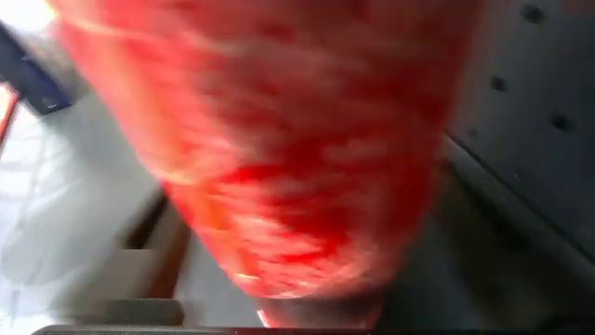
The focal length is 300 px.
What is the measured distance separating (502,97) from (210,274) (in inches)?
7.04

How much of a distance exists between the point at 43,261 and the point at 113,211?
0.167ft

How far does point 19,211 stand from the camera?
0.23 meters

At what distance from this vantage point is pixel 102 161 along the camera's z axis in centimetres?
25.9

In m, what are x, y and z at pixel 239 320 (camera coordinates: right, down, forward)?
(-0.032, 0.086, 0.169)

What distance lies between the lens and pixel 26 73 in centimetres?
26.8

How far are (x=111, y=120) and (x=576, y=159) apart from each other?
333 millimetres

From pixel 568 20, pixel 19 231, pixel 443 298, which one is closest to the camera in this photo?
pixel 568 20

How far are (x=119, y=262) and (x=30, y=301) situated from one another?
17.4cm

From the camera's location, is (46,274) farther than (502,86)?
Yes

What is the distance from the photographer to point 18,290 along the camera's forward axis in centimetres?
19.1

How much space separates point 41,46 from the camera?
0.29 meters

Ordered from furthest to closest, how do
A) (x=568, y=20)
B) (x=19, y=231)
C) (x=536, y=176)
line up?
(x=19, y=231) > (x=536, y=176) > (x=568, y=20)

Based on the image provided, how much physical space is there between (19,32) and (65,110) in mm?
73

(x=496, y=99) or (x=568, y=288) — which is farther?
(x=496, y=99)

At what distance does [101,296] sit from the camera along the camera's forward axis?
66mm

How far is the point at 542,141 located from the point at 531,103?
0.01m

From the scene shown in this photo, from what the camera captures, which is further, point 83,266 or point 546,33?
point 83,266

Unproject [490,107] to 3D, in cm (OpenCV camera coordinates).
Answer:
(8.3, -2.6, 12.9)

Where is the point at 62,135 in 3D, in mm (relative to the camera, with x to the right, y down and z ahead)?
(-218, -30, 282)

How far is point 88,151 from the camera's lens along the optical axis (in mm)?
268

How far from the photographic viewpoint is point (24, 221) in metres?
0.23

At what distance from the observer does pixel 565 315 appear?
63 mm
